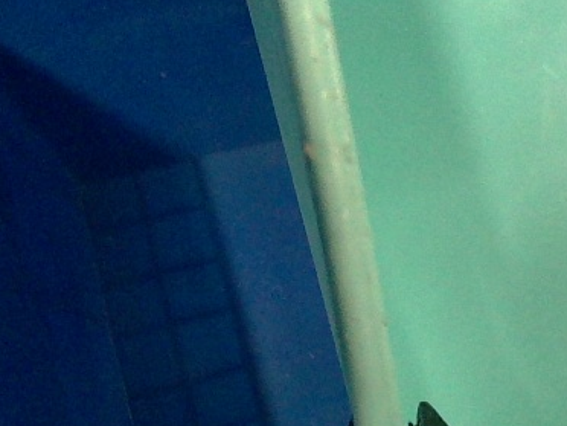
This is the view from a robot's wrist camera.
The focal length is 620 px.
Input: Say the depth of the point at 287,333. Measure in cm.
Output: Estimated at 33.7 centimetres.
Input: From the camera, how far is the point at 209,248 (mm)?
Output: 350 millimetres.
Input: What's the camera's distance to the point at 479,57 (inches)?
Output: It's about 6.6 inches away.
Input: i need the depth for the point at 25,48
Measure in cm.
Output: Depth: 24.1 centimetres.
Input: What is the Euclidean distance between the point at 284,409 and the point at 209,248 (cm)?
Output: 9.8 centimetres
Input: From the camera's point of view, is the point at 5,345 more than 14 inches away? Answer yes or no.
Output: No
